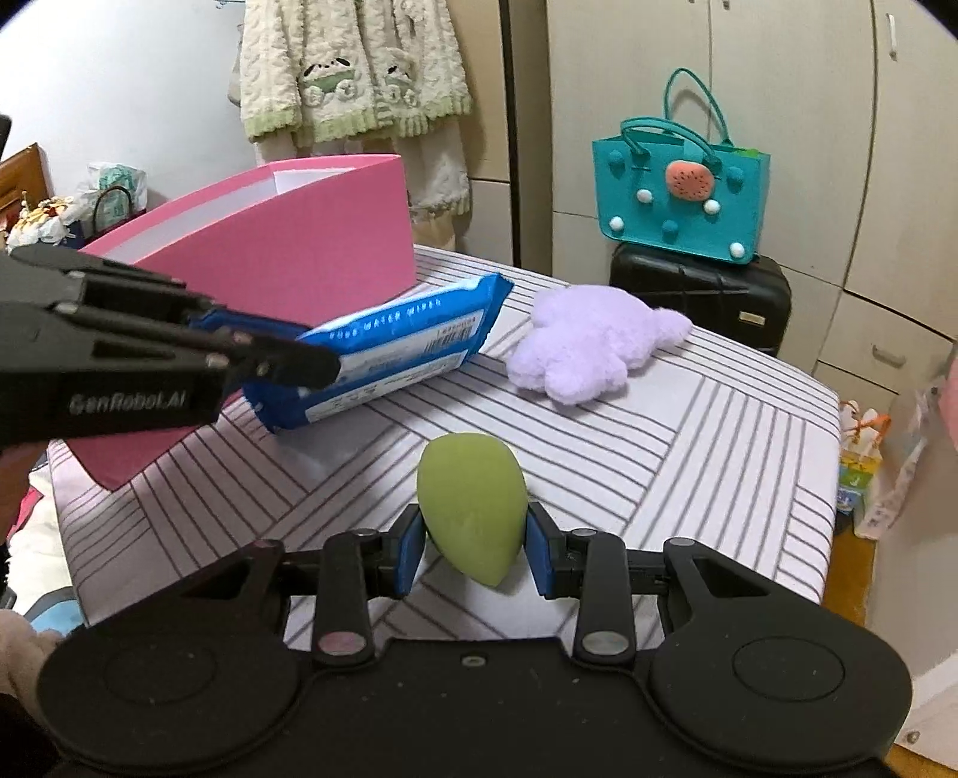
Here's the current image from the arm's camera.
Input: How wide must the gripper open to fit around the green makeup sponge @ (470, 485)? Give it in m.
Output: 0.034 meters
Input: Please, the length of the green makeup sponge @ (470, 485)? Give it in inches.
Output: 1.9 inches
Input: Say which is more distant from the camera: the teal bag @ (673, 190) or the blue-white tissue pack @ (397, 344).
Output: the teal bag
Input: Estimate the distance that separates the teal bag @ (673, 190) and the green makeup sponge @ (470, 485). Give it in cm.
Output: 67.0 centimeters
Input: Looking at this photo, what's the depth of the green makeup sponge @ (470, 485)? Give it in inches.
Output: 5.5 inches
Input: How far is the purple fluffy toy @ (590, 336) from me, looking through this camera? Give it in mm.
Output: 221 millimeters
